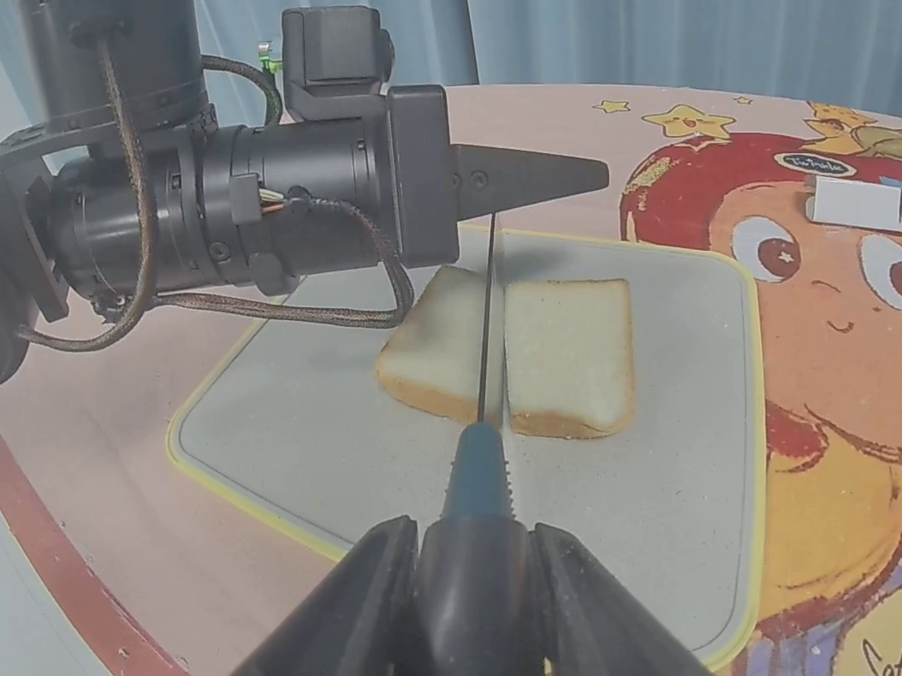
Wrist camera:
<question>camera frame is x forward, y left, z up. where is the bread, in centimetres?</question>
<answer>(17.5, -3.8, -2.7)</answer>
